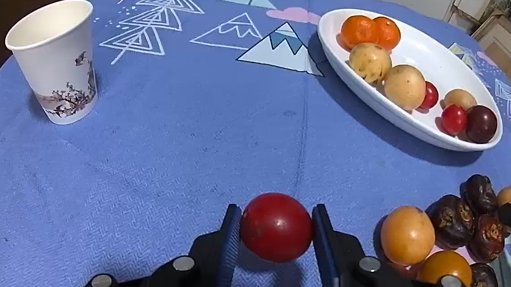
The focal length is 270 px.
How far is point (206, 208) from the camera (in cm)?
16.1
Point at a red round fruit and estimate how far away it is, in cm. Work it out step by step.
Pixel: (276, 227)
Opposite edges: (276, 192), (276, 263)
Span in pixels = 263 - 192 = 71 px
Actual span: about 3.0 cm
Distance = focal length * actual span / span in pixels = 270 * 3.0 / 71 = 11.4 cm
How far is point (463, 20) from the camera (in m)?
1.175
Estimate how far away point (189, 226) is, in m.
0.152
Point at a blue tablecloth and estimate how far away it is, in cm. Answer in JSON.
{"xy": [173, 164], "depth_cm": 17.6}
